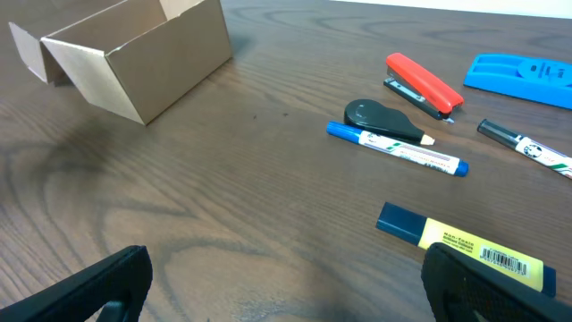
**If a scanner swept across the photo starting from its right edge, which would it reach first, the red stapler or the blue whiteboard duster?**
the blue whiteboard duster

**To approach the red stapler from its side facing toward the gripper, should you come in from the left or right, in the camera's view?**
left

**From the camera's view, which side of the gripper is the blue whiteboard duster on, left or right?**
right

